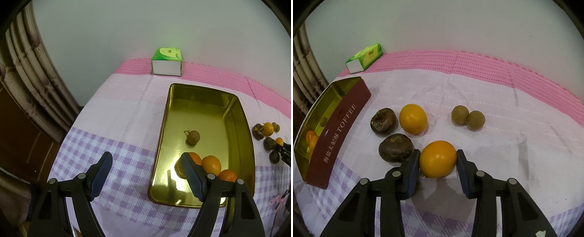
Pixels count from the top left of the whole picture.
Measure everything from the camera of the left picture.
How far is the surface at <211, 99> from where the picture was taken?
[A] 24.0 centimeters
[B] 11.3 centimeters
[A]
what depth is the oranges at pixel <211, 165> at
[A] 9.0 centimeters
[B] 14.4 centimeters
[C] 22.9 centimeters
[B]
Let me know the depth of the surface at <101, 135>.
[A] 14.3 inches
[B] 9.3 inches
[B]
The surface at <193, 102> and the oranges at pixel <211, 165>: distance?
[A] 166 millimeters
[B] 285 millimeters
[A]
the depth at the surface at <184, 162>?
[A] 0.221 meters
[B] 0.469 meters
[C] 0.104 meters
[C]
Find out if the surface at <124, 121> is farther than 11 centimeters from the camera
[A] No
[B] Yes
[B]
